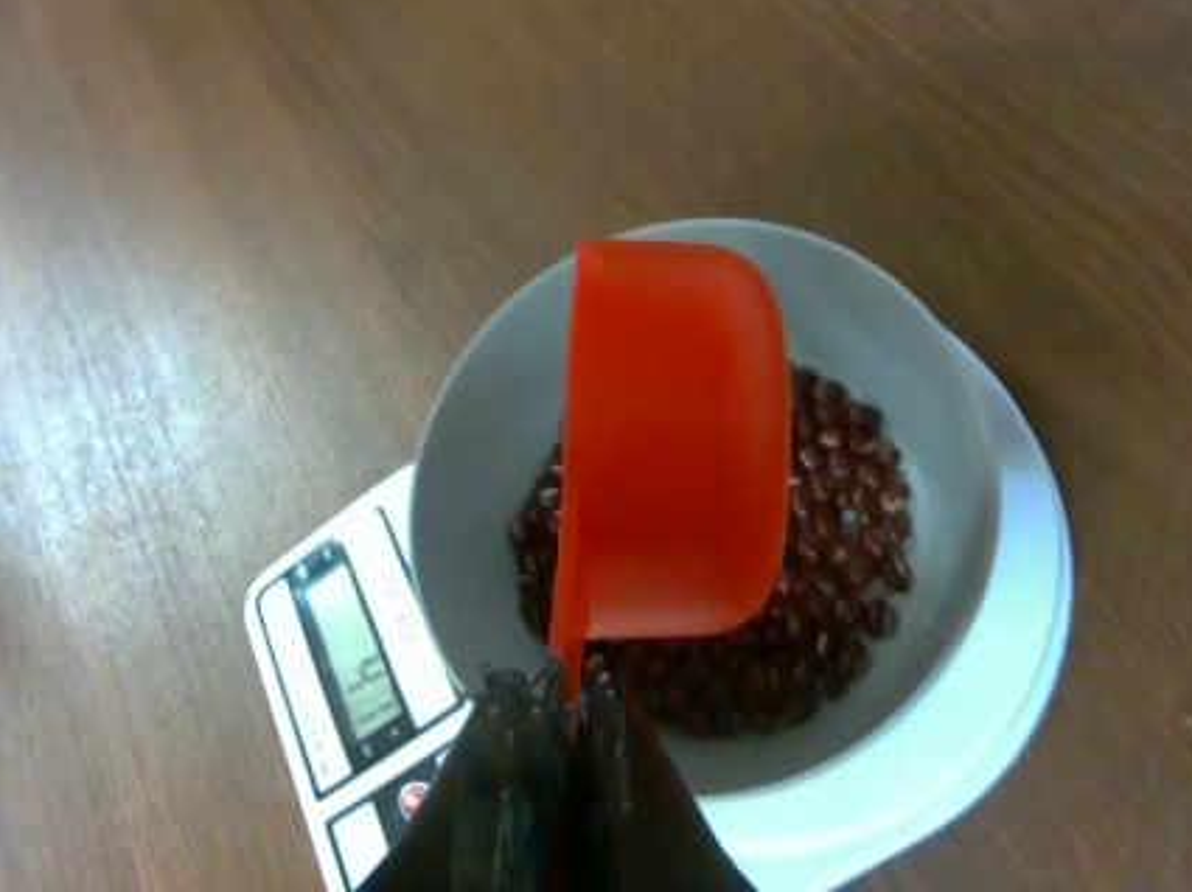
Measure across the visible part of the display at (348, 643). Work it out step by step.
True size: about 5.0 cm
Endpoints: (322, 577), (381, 728)
Size in the image = sqrt((381 - 322)^2 + (728 - 577)^2) = 162 px
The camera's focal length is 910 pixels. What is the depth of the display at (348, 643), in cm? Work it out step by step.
Distance = focal length * true size / size in the image = 910 * 5.0 / 162 = 28.1 cm
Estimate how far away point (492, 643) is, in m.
0.199
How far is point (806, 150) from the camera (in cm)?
30.1
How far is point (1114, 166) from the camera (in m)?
0.265
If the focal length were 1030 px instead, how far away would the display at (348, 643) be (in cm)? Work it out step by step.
Distance = focal length * true size / size in the image = 1030 * 5.0 / 162 = 31.8 cm
